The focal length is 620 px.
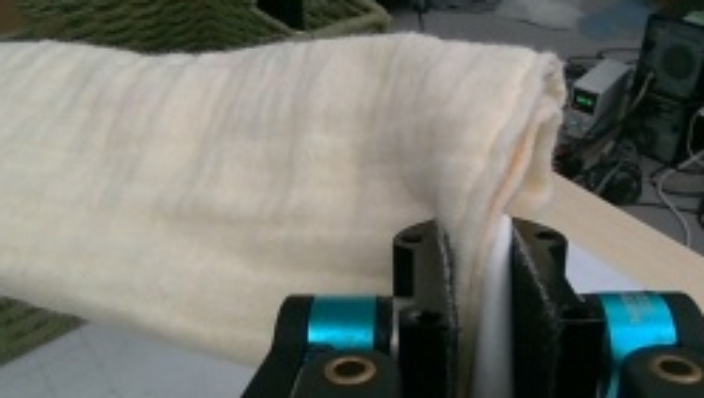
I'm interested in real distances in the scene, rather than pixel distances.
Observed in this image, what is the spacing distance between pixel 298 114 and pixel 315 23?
1.066 feet

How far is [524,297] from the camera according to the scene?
8.3 cm

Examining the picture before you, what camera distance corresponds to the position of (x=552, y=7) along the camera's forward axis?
2.378 meters

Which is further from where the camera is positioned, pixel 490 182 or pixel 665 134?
pixel 665 134

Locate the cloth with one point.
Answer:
(165,182)

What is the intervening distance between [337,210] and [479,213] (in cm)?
3.1

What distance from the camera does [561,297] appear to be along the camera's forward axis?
74 mm

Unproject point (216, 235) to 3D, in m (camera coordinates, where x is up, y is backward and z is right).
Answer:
(-0.008, -0.127, -0.027)

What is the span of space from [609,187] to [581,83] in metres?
0.313

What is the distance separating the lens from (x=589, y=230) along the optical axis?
0.393 meters

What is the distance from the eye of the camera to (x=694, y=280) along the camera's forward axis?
352 millimetres

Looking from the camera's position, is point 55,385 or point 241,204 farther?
point 55,385

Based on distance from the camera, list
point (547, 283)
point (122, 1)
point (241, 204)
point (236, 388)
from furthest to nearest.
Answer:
1. point (122, 1)
2. point (236, 388)
3. point (241, 204)
4. point (547, 283)

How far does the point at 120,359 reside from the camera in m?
0.326

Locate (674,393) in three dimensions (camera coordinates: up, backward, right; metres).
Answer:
(-0.019, -0.057, 0.032)

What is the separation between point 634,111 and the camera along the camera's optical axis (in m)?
1.551

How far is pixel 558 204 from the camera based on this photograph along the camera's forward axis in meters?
0.419

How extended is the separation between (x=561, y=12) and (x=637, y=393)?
2.533 metres
